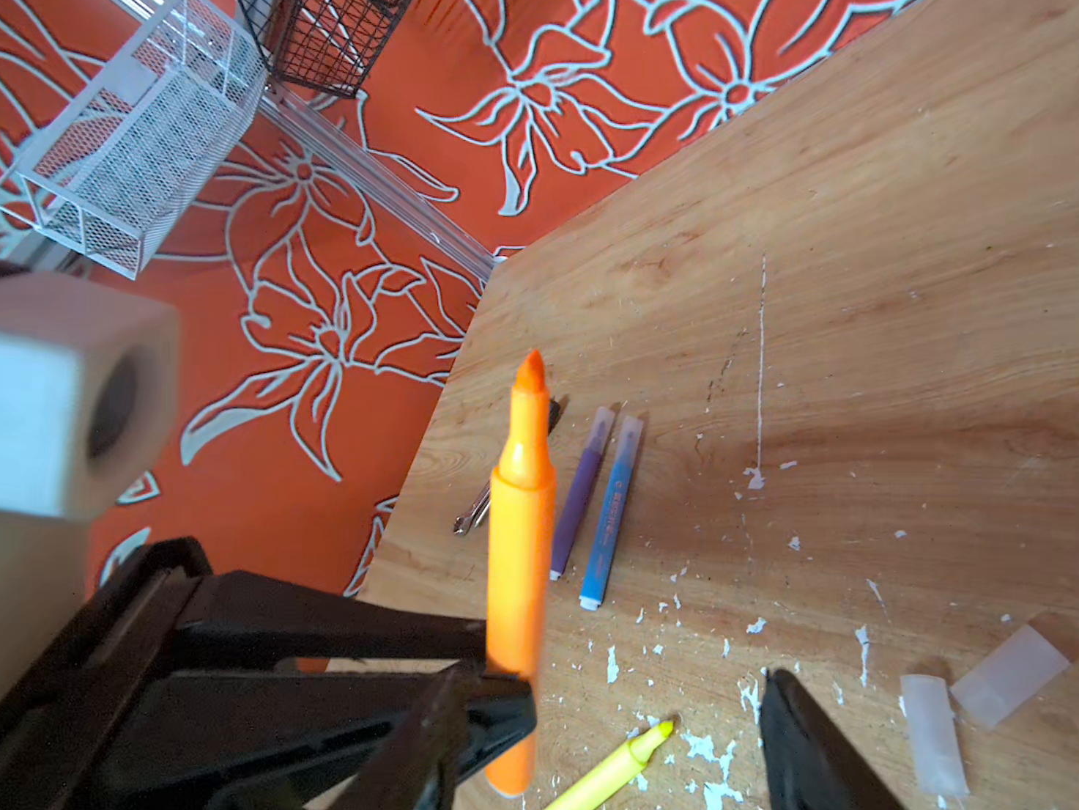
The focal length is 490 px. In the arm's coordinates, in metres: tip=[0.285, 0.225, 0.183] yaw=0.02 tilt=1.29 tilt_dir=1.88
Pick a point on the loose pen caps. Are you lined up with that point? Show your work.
Loose pen caps: pixel (936, 732)
Going straight down, the gripper lands at: (914, 772)
Offset right in the picture ≈ 0.011 m
Offset up in the picture ≈ 0.011 m
Picture right, in the arm's axes = (cos(yaw), sin(yaw)) = (cos(0.02), sin(0.02)) = (1.000, 0.020)
Picture up, in the arm's axes = (-sin(yaw), cos(yaw)) = (-0.020, 1.000)
Move = offset right · picture right + offset up · picture up = 0.011 · (1.000, 0.020) + 0.011 · (-0.020, 1.000) = (0.011, 0.011) m
Goal = tip + move = (0.285, 0.225) + (0.011, 0.011) = (0.296, 0.236) m
Distance to move = √(0.011² + 0.011²) = 0.016 m
Lined up (within 0.02 m)? 0.016 < 0.02, so yes
